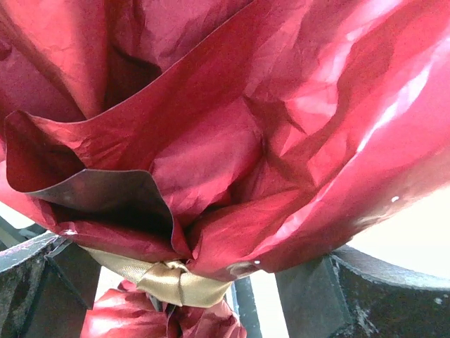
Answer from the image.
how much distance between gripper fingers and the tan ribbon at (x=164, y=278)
43 mm
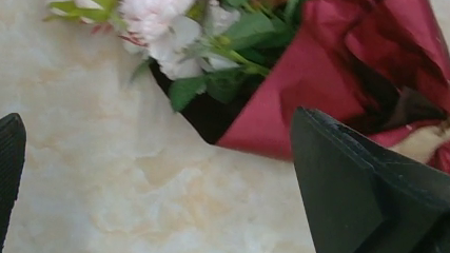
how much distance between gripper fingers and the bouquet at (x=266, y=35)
228 mm
